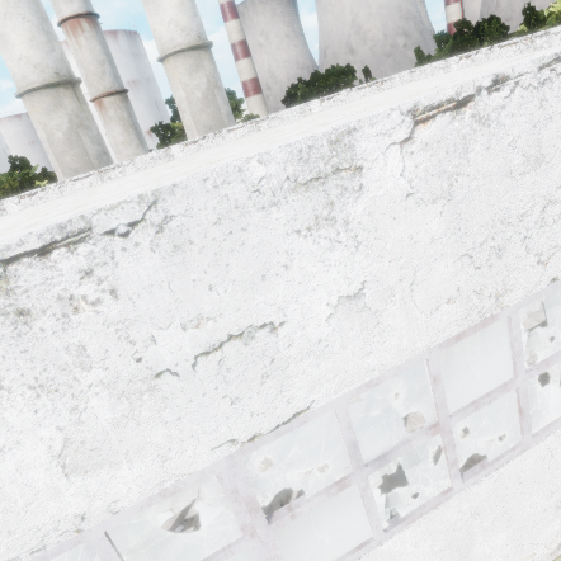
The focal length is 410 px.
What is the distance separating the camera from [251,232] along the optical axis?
375 centimetres

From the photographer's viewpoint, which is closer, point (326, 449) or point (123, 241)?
point (123, 241)

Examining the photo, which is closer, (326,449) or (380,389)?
(326,449)

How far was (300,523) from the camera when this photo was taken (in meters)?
9.13

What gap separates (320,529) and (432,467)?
2791 mm

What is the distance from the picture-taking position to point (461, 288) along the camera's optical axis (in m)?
4.85

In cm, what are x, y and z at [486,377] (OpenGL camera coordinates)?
(558, -258, -1123)

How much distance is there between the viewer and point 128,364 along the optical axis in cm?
372

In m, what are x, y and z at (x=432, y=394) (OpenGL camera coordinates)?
(1.94, -1.43, -5.33)

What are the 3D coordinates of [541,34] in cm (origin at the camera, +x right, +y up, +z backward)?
(1053, 994, -1578)

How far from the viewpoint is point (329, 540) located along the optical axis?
865 centimetres

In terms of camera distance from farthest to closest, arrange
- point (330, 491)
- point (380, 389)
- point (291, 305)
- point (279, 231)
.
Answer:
point (380, 389)
point (330, 491)
point (291, 305)
point (279, 231)

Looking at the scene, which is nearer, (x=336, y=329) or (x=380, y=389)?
(x=336, y=329)

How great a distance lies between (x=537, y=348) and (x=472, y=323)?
27.2 feet

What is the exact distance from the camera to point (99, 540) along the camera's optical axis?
4.18m

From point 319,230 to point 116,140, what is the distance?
67263 millimetres

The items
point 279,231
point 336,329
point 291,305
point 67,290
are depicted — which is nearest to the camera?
point 67,290

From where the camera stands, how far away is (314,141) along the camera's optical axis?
146 inches

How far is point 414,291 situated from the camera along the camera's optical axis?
4.61 metres

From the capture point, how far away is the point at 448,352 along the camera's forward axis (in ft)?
41.2

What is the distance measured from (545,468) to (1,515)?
7.14 m

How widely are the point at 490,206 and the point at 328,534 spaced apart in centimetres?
745

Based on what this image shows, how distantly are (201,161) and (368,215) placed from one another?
1109cm
